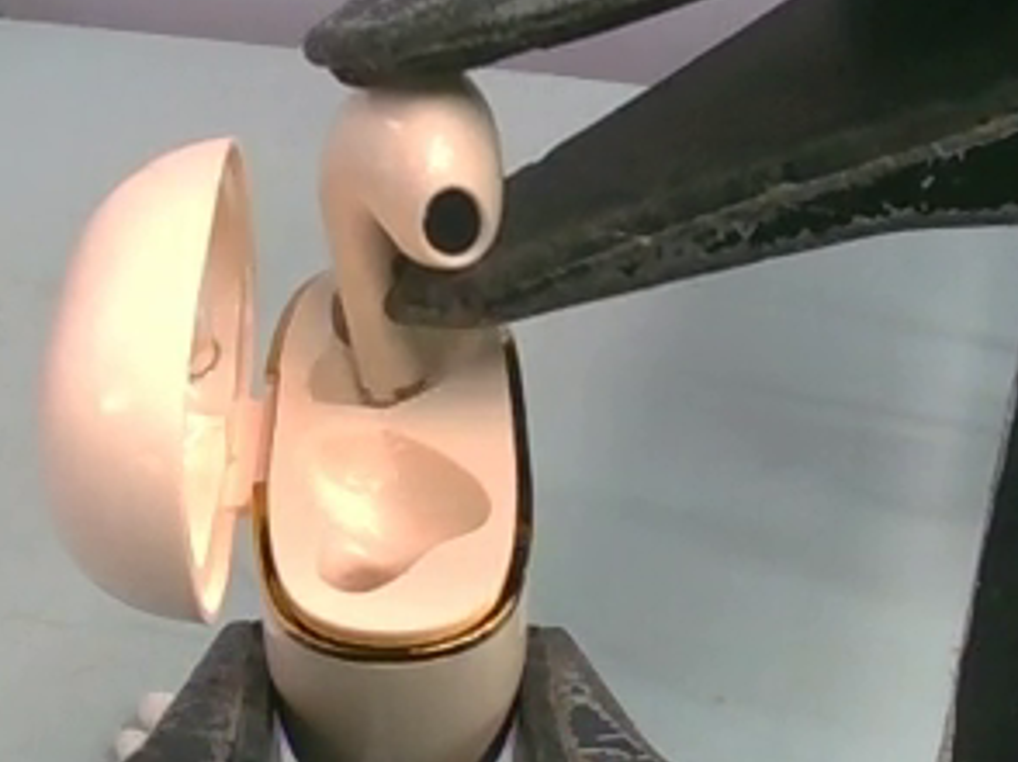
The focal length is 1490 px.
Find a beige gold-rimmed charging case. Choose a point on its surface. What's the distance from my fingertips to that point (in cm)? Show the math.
Where the fingertips would meet: pixel (411, 653), depth ~ 14.9 cm
Beige gold-rimmed charging case: pixel (379, 490), depth ~ 12.5 cm
Forward = object depth - fingertip depth = 12.5 - 14.9 = -2.4 cm
Right of the fingertips ~ -0.2 cm
Down from the fingertips ~ -1.6 cm
Distance = sqrt(forward**2 + right**2 + down**2) = sqrt((-2.4)**2 + (-0.2)**2 + (-1.6)**2) = 2.9 cm
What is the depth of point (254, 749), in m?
0.11
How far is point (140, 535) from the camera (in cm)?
11.1
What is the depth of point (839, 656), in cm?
50.5
